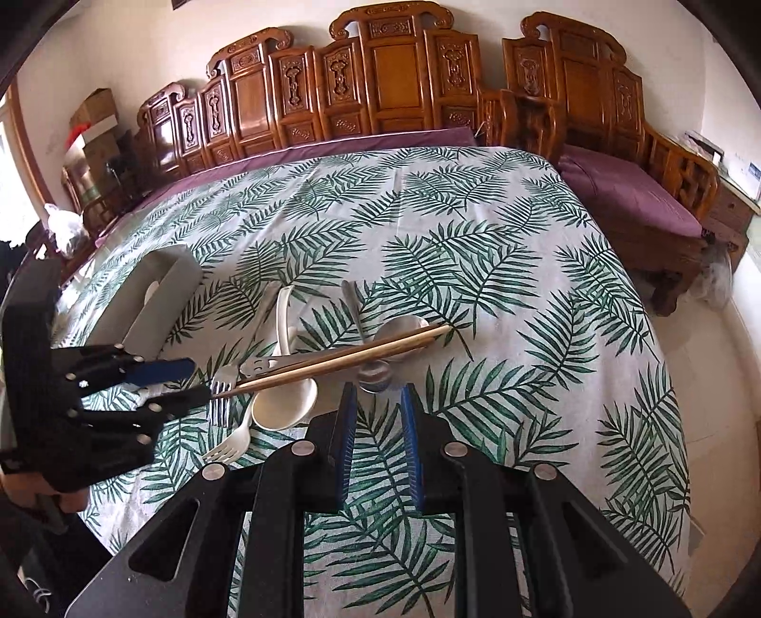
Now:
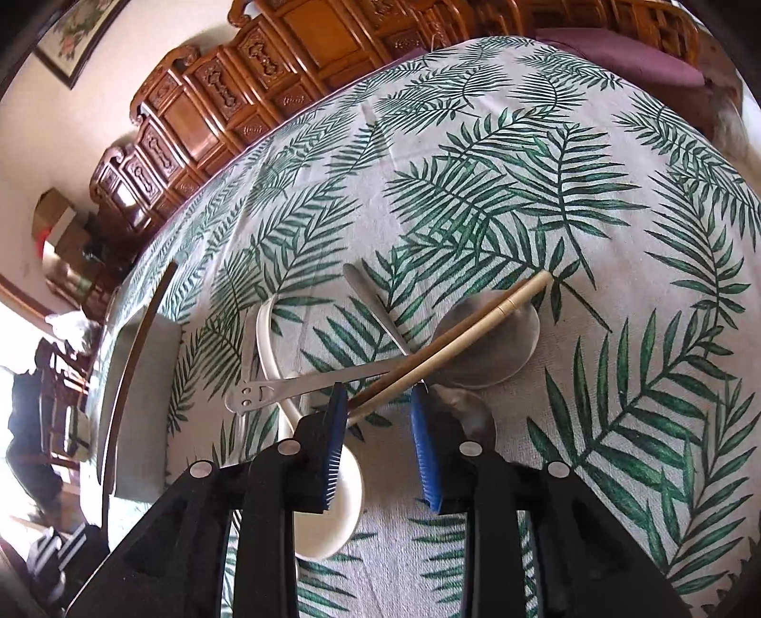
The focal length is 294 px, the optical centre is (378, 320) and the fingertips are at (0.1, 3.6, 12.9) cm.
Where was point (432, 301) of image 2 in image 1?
[384, 316]
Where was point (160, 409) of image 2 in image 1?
[166, 325]
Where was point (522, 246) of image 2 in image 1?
[444, 306]
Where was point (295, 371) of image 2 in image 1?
[293, 327]
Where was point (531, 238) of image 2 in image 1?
[451, 304]
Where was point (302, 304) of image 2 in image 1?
[309, 293]
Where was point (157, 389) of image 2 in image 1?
[171, 310]
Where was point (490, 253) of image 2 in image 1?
[425, 304]
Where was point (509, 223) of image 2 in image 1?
[443, 292]
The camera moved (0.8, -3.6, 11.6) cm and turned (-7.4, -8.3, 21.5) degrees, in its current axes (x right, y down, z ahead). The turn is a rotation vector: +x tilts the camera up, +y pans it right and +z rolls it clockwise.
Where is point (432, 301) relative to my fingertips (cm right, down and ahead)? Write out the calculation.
Match in image 1: (384, 316)
Lens distortion: small
With the camera's turn undone = (384, 316) rotated by (7.4, 8.3, -21.5) degrees = (417, 268)
Shift in y = 268 - 301 = -33 px
Pixels from centre = 268 - 320 = -52 px
Depth = (focal length * move down - pixels from centre * move ahead) / shift = (294 * (-3.6) - (-52) * 11.6) / (-33) = (-1058.4 - (-603.2)) / (-33) = -455.2 / (-33) = 13.8 cm
Right of the camera = (x - centre x) * depth / focal length = (432 - 378) * 13.8 / 294 = 2.5 cm
Down from the camera = (y - centre y) * depth / focal length = (301 - 320) * 13.8 / 294 = -0.9 cm
From the fingertips = (right, down, depth) - fingertips = (2.5, -0.9, 13.8) - (0.1, 3.6, 12.9) = (2.4, -4.5, 0.9) cm
If I closed now, would that point be between the fingertips? no
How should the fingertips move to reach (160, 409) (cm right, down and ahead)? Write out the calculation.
Match in image 1: (166, 325)
Lens distortion: too large to triangulate
Estimated depth: about 21.8 cm
Right of the camera: about -21.2 cm
Down from the camera: about 8.6 cm
From the fingertips = (right, down, depth) - fingertips = (-21.2, 8.6, 21.8) - (0.1, 3.6, 12.9) = (-21.3, 5.0, 8.9) cm
If I closed now, would that point be between the fingertips? no
